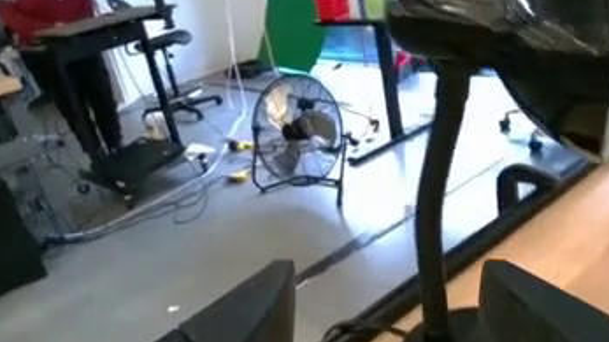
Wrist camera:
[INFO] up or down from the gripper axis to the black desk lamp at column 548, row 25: up
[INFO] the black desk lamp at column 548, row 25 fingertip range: 242 millimeters
